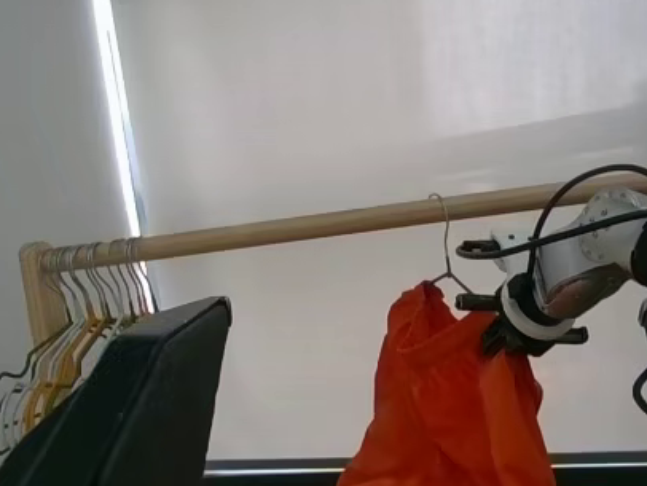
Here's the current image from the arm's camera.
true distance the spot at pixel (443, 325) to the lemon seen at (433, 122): Lemon not visible.
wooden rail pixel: (346, 220)
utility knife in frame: 0.
